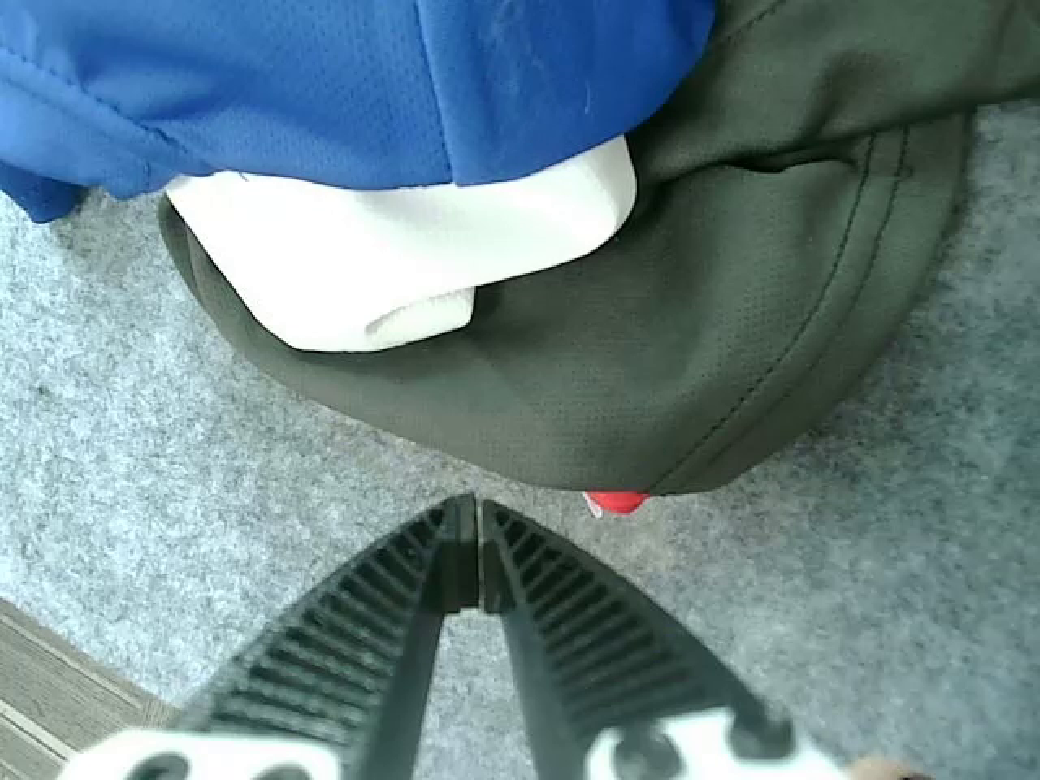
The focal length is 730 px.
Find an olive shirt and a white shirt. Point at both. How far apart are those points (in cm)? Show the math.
Olive shirt: at (715, 325), depth ~ 14.3 cm
White shirt: at (392, 244), depth ~ 14.2 cm
Offset across the image ~ 6.5 cm
Depth offset = 14.3 - 14.2 = 0.1 cm
Total distance = sqrt(offset across the image**2 + depth offset**2) = sqrt(6.5**2 + 0.1**2) = 6.5 cm
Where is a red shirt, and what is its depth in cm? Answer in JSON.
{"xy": [618, 502], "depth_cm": 16.6}
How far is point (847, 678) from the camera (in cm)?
17.2
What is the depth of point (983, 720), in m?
0.163
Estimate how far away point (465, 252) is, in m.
0.145
